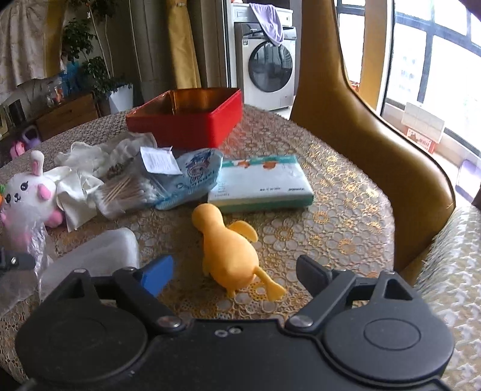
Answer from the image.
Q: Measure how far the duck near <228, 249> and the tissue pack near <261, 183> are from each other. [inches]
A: 4.0
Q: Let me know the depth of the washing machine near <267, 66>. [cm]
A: 156.7
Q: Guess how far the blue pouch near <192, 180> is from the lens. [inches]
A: 10.6
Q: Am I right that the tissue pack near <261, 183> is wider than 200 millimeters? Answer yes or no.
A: No.
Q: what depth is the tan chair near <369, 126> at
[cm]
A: 50.9
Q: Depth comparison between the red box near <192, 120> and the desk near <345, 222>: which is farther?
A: red box
